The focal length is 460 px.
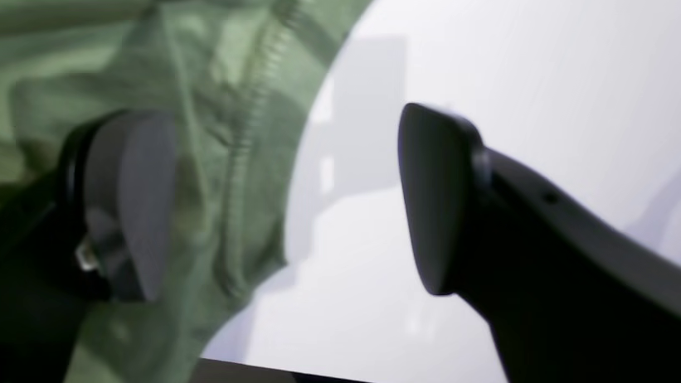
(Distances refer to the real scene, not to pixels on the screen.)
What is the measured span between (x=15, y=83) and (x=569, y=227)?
0.154 m

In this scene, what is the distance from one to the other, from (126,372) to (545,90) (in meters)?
0.241

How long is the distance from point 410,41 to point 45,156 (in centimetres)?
15.0

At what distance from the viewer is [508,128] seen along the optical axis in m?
0.245

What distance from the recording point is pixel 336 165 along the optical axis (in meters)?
0.203

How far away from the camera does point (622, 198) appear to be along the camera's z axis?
0.322 meters

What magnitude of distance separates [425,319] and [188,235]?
0.154 meters

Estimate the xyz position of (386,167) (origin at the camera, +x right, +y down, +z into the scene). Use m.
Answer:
(0.021, -0.011, 0.217)

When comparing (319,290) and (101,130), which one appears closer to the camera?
(101,130)

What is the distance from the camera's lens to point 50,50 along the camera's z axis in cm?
13.3

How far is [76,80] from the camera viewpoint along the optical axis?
141mm

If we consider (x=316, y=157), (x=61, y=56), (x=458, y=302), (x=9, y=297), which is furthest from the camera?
(x=458, y=302)

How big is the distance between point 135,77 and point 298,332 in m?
0.144

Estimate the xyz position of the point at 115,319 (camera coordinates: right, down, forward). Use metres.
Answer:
(-0.090, 0.051, 0.176)

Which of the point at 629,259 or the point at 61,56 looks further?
the point at 61,56

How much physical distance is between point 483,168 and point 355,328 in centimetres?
18.1

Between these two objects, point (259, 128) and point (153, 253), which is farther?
point (259, 128)

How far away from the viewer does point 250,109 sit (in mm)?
168

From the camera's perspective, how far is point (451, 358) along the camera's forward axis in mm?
297

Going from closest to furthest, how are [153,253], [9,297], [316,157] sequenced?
[9,297], [153,253], [316,157]

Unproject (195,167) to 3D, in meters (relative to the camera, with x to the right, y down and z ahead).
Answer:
(-0.056, -0.009, 0.168)

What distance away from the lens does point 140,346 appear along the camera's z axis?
184 mm

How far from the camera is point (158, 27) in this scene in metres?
0.145
